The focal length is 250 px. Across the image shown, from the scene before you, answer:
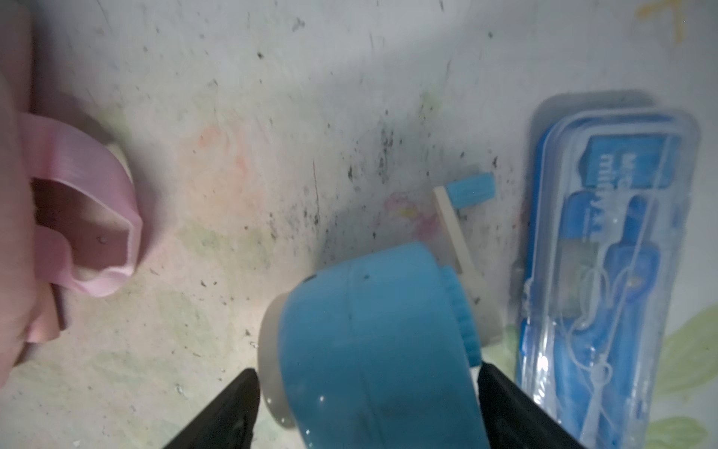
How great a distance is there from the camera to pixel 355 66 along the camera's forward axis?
0.355 ft

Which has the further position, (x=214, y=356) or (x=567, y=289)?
(x=214, y=356)

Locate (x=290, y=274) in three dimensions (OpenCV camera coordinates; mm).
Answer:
(-38, 19, 129)

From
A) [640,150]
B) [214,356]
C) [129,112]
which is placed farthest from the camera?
[214,356]

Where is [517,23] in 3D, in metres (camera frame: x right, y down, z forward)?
(0.060, -0.079, 0.100)

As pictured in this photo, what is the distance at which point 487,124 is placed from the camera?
0.355 feet

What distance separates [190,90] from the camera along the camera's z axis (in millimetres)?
116

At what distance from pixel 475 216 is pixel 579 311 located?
5.5cm

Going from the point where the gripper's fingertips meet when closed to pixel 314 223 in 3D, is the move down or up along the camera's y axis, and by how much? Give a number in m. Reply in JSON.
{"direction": "up", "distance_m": 0.055}

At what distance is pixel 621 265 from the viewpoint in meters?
0.10

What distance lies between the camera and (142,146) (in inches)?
4.86

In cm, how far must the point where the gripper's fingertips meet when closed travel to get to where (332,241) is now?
5.8

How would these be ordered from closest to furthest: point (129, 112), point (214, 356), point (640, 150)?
point (640, 150) < point (129, 112) < point (214, 356)

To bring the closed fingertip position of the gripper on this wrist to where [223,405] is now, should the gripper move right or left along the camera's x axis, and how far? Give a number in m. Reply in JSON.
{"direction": "left", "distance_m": 0.041}

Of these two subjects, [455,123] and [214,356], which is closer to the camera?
[455,123]

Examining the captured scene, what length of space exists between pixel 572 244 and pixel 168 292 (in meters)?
0.20

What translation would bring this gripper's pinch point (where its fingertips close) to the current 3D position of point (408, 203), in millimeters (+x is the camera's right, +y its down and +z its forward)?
(21, -64, 23)

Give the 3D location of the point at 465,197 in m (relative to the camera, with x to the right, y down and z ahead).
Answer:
(0.044, -0.015, 0.112)

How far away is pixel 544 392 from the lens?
0.12 meters

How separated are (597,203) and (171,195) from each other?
18.9cm

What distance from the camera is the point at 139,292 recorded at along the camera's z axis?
139 millimetres

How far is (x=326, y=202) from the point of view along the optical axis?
12.1 centimetres

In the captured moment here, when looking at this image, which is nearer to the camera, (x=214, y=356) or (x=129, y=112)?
(x=129, y=112)

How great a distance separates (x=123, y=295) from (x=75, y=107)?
0.300 ft

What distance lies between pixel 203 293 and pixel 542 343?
0.17 m

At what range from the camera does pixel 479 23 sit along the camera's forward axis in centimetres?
10.1

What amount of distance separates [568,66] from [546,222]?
0.06m
